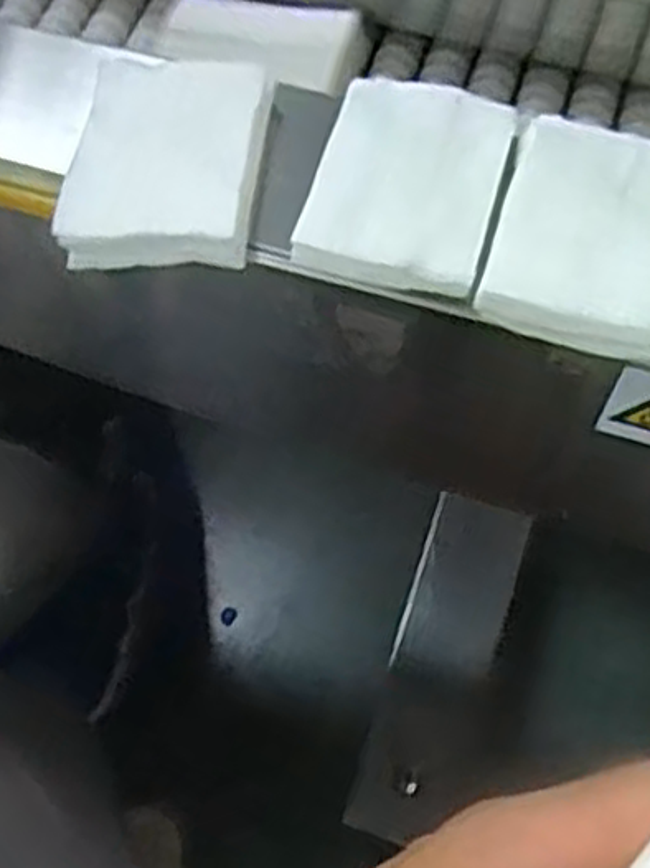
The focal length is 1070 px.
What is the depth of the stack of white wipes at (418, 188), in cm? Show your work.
Edges: (433, 84), (375, 286)
True span ≈ 8.4 cm
Span in pixels = √((433 − 375)² + (286 − 84)²) = 210 px
Depth = focal length × true span ÷ span in pixels = 1070 × 8.4 ÷ 210 = 42.8 cm
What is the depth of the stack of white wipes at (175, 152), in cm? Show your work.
Edges: (63, 180), (258, 180)
True span ≈ 8.0 cm
Span in pixels = 258 − 63 = 195 px
Depth = focal length × true span ÷ span in pixels = 1070 × 8.0 ÷ 195 = 43.9 cm
